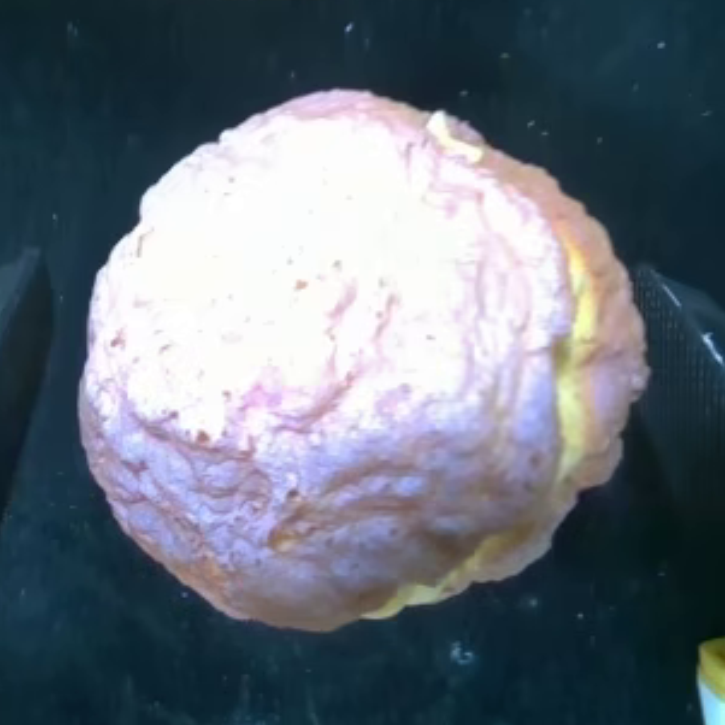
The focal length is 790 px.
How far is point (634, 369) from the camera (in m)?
0.099
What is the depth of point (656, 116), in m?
0.131
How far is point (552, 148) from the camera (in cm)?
13.2
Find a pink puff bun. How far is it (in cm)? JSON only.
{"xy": [340, 355], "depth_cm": 8.1}
